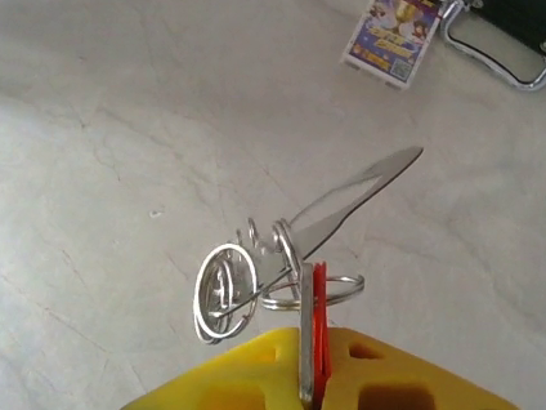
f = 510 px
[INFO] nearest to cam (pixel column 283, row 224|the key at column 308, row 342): key at column 308, row 342
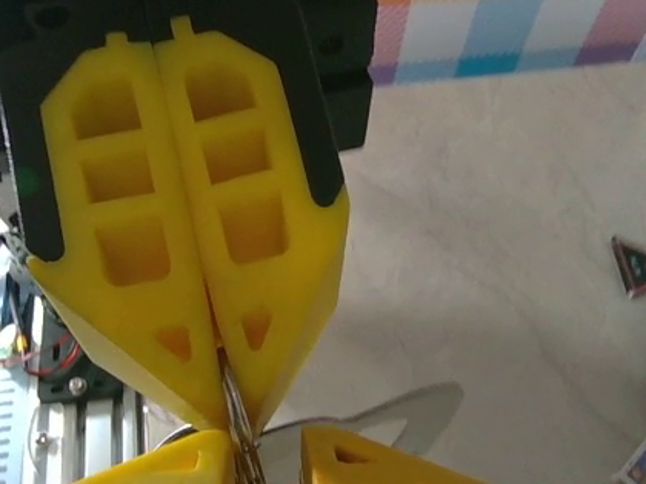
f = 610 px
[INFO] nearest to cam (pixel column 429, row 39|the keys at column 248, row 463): keys at column 248, row 463
